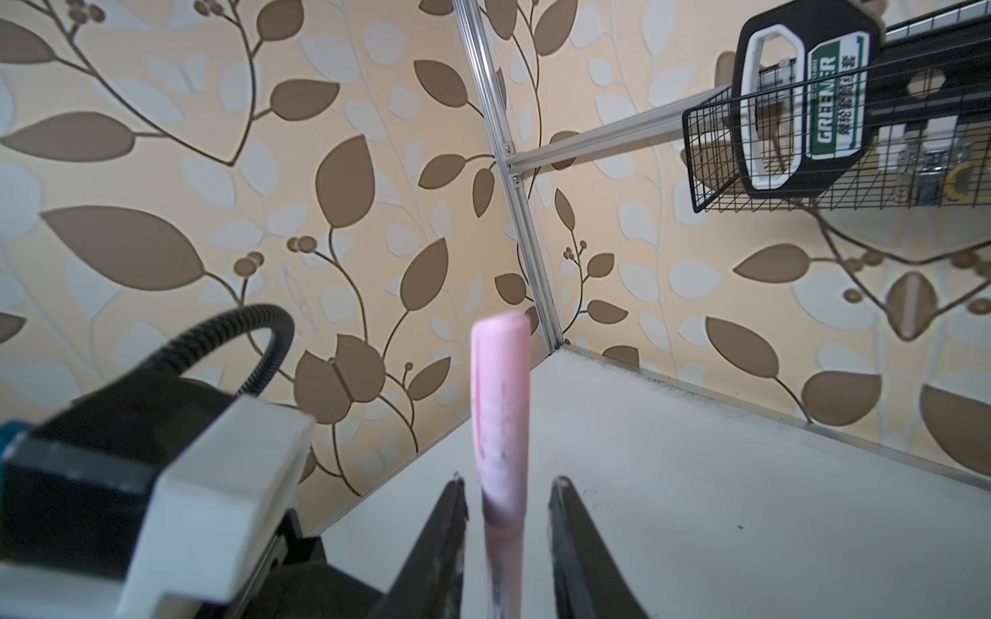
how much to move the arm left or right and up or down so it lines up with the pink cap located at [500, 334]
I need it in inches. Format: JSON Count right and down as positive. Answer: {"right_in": 0.0, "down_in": -1.9}
